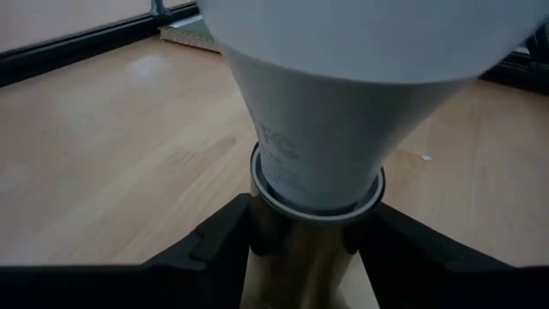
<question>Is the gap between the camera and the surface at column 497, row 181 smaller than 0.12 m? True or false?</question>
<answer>false</answer>
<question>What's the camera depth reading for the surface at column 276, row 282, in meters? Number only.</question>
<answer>0.100</answer>
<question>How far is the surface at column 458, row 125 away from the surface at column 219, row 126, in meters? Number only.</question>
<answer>0.203</answer>
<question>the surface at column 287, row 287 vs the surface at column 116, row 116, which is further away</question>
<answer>surface at column 116, row 116</answer>
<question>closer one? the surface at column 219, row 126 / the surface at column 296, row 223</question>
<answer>surface at column 296, row 223</answer>
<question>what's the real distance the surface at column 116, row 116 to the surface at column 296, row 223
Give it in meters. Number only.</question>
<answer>0.196</answer>
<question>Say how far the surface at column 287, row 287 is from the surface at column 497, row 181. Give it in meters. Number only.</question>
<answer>0.176</answer>
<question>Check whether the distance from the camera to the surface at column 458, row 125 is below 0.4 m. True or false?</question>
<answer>true</answer>
